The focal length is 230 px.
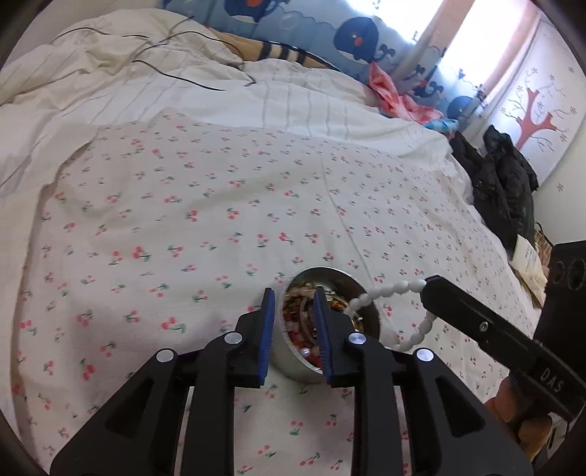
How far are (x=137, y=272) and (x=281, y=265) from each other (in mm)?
141

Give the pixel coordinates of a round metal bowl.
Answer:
(363,289)

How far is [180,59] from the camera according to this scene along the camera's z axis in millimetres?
407

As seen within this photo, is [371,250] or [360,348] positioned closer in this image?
[360,348]

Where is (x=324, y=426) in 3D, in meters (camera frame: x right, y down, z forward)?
(0.028, 0.157, 0.140)

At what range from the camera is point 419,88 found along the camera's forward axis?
2.737 feet

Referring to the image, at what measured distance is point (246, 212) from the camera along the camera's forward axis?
25.3 cm

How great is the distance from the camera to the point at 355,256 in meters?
0.271

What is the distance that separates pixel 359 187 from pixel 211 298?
0.305 meters

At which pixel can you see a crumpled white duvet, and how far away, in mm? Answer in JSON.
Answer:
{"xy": [183, 84], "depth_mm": 371}

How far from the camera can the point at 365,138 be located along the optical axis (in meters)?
0.534

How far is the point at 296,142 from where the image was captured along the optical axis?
373mm

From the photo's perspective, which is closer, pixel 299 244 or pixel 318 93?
pixel 299 244

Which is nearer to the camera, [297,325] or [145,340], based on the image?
[145,340]

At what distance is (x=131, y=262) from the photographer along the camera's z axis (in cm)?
17.1

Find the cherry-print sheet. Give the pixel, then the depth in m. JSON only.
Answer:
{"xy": [205, 220], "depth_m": 0.226}

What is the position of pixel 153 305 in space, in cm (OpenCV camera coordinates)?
(-10.3, 5.0, 14.2)

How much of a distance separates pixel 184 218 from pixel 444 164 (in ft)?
2.790

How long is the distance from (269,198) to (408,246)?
22.1 cm

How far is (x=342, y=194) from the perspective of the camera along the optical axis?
1.135 ft
